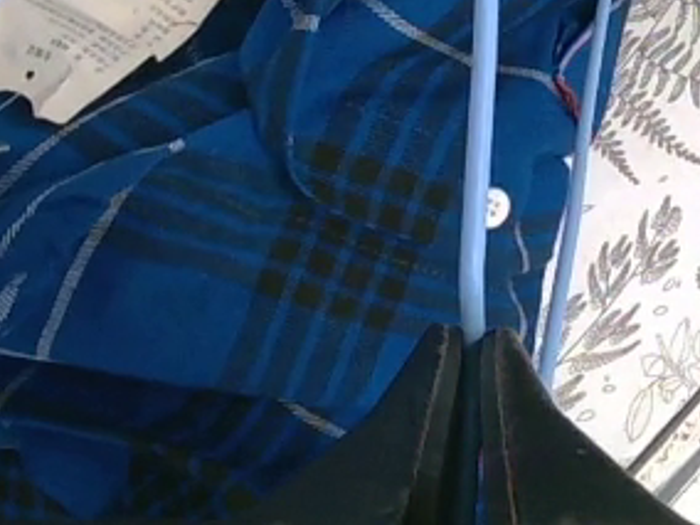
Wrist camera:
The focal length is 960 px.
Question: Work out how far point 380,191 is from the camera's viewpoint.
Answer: About 0.251 m.

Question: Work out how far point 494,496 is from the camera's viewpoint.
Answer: About 0.083 m.

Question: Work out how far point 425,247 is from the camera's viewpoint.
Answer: About 0.263 m.

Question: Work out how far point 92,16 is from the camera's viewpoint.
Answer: About 0.277 m.

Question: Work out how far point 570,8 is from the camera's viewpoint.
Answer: About 0.258 m.

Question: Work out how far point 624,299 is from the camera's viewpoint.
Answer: About 0.343 m.

